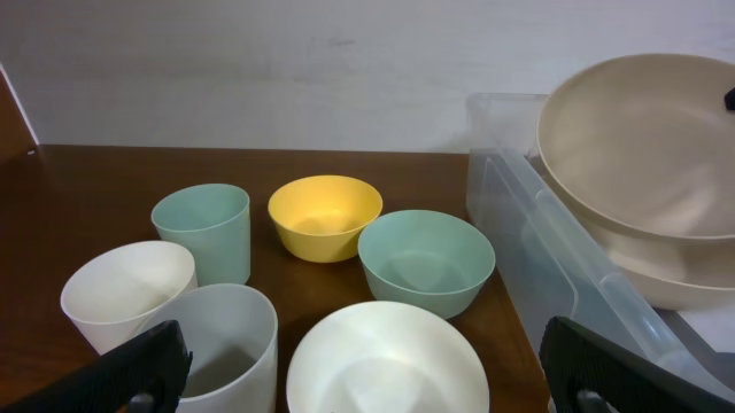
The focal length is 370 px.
The in-plane displacement between the gripper axis and the white bowl located at (384, 360) amounts to 12 millimetres to the right and 150 millimetres down.
Measured against the container located at (427, 254) and the yellow bowl located at (325, 205), the gripper tips sit closer to the container.
In the pointing direction, the distance still to close between the jaws and the white bowl located at (384, 360) is 126 millimetres.
